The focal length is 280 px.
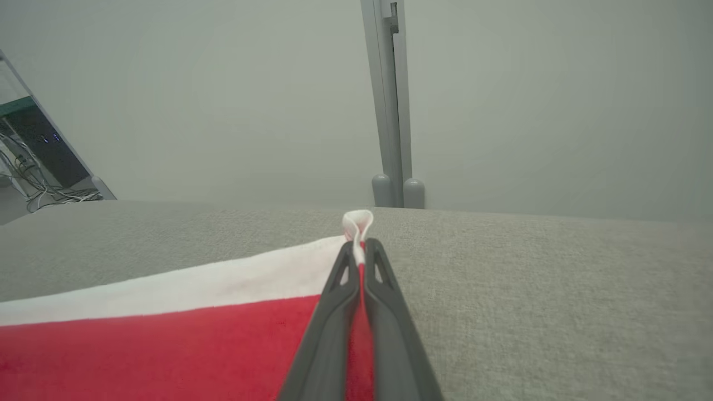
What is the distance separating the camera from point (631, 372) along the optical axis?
10.7 cm

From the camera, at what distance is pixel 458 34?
14.11 inches

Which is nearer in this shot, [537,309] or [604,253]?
[537,309]

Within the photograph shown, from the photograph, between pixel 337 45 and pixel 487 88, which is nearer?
pixel 487 88

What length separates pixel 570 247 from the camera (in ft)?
0.57

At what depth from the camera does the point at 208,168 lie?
27.73 inches

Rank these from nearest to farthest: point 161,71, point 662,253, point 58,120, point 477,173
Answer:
point 662,253, point 477,173, point 161,71, point 58,120

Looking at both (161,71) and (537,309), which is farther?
(161,71)

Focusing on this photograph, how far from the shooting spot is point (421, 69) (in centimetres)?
40.0

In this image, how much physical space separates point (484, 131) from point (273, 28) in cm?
37.7

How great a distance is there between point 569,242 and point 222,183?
0.74 meters

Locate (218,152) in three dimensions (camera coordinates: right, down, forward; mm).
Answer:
(-331, -170, 657)

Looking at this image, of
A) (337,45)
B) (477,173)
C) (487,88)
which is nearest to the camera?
(487,88)

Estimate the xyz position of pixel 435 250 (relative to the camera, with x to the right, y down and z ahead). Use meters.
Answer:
(0.055, 0.019, 0.189)

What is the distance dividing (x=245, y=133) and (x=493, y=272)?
0.58 m

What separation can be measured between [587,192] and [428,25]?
35.0cm

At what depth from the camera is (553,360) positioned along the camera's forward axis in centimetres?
11.6

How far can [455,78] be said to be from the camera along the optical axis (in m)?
0.39

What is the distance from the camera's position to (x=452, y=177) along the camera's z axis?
489 mm

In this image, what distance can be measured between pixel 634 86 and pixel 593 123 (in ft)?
0.19

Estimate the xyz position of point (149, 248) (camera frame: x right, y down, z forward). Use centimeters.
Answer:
(-19.3, 2.4, 25.3)

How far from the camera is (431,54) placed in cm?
38.4

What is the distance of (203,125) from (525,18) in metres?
0.63
